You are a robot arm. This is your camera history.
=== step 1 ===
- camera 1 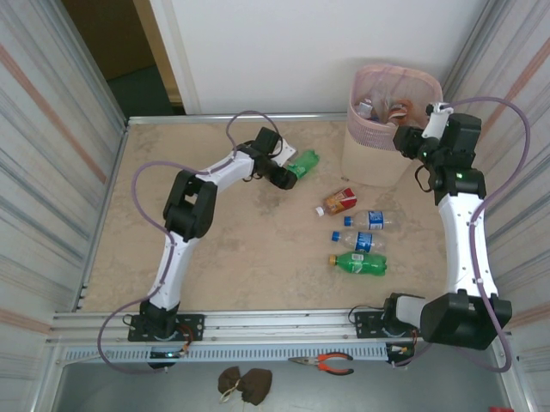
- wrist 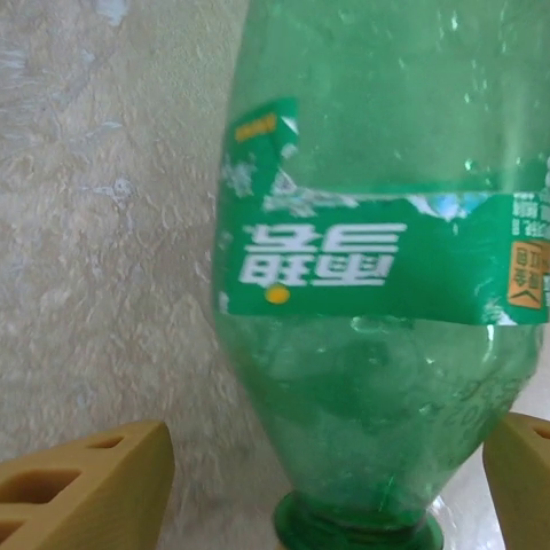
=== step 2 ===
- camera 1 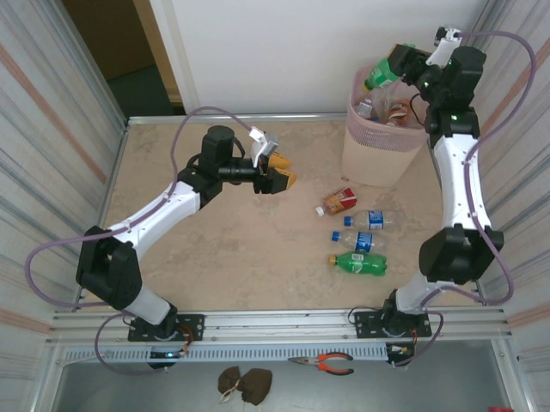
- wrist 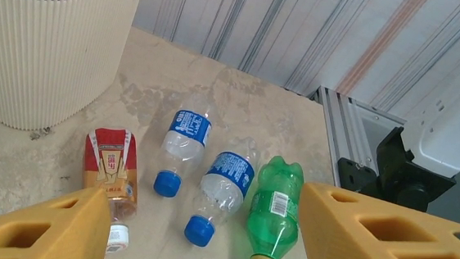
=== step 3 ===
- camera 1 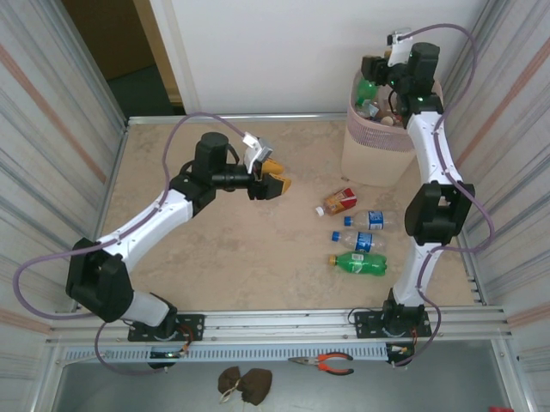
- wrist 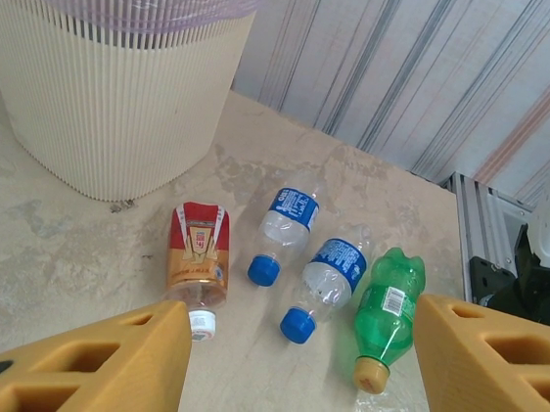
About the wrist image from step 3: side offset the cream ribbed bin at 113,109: Left: 6.3 inches.
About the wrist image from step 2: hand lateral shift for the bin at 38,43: Left: 6.2 inches.
